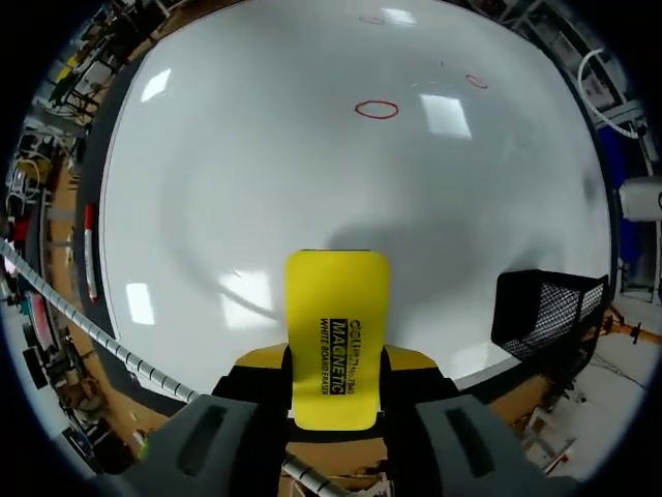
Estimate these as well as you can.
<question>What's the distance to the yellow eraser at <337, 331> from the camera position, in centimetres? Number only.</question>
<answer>9.1</answer>
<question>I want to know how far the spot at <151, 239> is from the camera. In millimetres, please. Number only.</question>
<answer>157</answer>
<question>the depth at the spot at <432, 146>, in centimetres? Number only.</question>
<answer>15.5</answer>
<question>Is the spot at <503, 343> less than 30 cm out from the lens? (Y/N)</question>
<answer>Y</answer>
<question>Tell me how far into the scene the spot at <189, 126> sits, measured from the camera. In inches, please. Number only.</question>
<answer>6.0</answer>
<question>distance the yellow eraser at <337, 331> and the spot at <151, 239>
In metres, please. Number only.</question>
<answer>0.200</answer>
